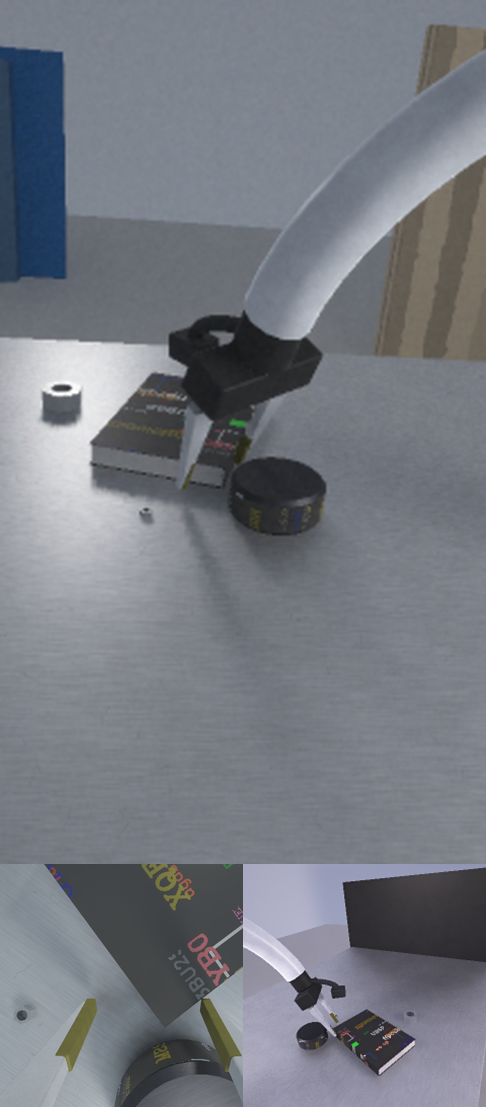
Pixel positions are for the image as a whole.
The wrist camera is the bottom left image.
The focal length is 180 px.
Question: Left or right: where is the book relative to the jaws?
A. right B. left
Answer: A.

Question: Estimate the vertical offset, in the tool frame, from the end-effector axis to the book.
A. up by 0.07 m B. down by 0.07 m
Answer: A.

